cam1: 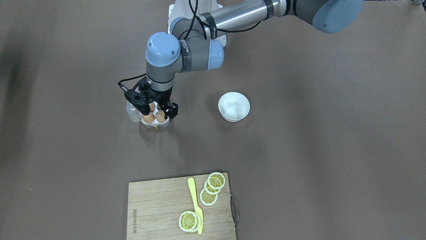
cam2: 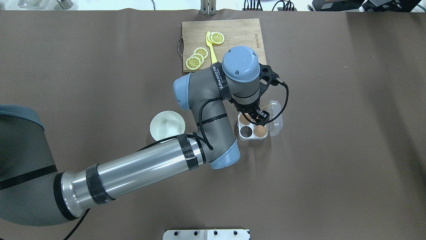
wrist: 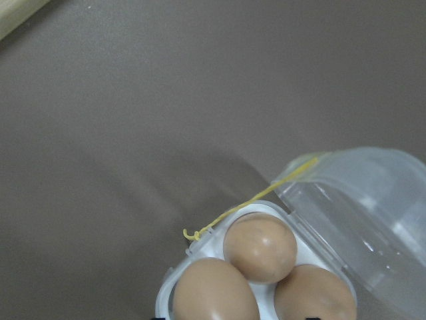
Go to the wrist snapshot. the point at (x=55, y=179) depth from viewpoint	21.2 cm.
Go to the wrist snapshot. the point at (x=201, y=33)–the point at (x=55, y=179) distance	15.3 cm.
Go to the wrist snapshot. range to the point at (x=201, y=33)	24.2 cm.
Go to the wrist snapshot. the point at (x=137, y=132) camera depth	22.5 cm.
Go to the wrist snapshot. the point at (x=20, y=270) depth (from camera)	20.2 cm.
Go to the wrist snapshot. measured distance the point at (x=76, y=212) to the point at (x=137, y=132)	7.0 cm.
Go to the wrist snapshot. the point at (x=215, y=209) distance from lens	22.6 cm.
